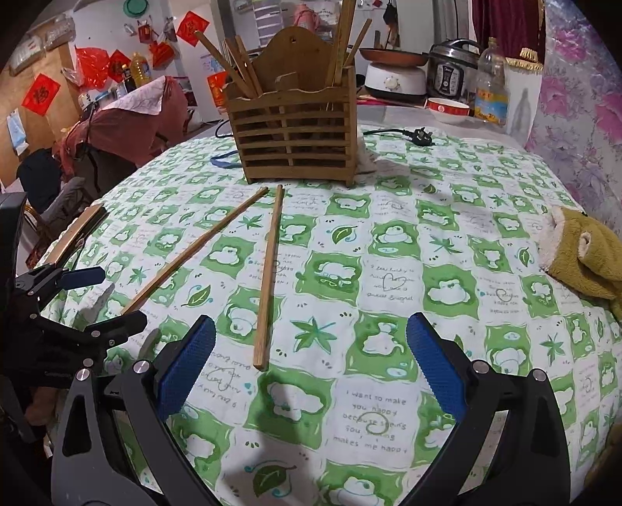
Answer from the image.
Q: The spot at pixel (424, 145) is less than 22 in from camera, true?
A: Yes.
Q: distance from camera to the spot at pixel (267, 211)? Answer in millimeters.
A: 250 mm.
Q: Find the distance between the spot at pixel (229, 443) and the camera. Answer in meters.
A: 0.094 m.
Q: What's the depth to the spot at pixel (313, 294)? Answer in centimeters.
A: 16.7 cm.
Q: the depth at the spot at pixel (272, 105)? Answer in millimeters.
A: 224 mm.
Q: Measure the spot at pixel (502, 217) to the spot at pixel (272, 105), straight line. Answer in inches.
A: 11.1 in.
